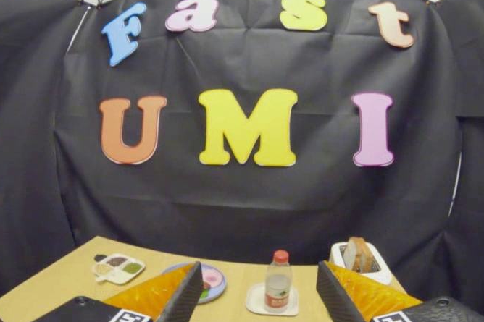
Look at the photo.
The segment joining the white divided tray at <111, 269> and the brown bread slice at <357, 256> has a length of 72.4 cm.
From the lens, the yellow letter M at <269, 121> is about 80.6 cm away.
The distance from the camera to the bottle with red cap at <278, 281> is 44.5 cm.
